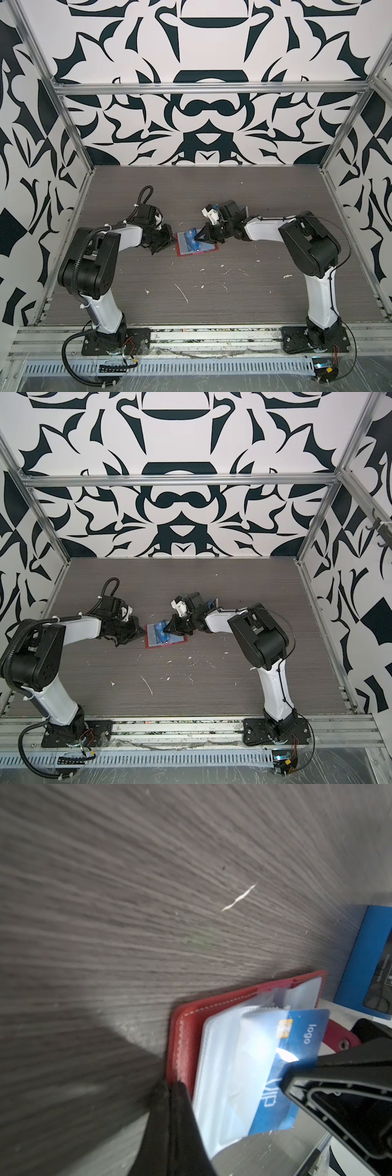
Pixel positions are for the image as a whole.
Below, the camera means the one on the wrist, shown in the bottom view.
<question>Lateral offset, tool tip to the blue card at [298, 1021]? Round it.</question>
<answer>7 cm to the right</answer>
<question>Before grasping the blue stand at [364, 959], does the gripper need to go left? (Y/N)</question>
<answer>N</answer>
